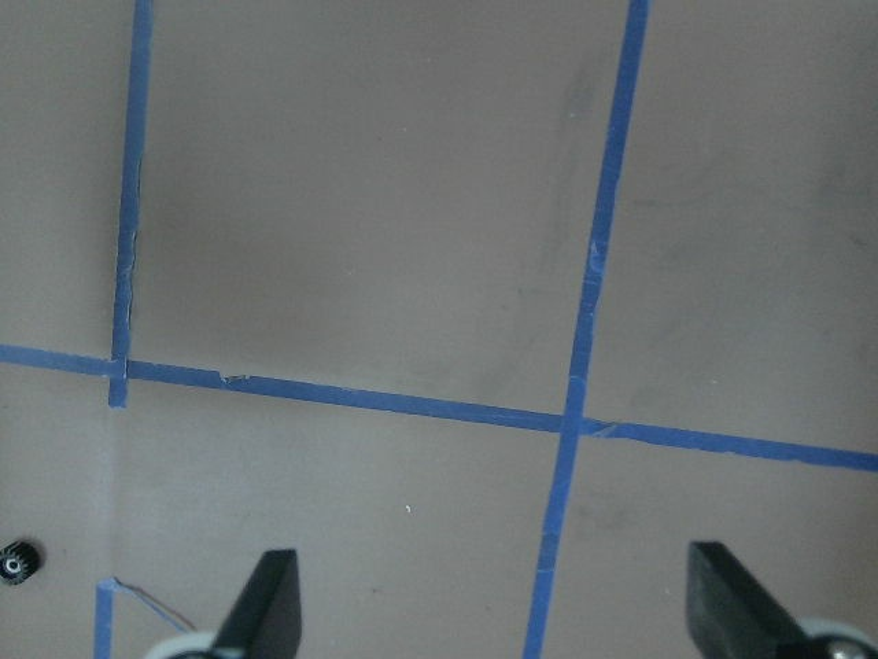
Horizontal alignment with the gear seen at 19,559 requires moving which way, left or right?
Left
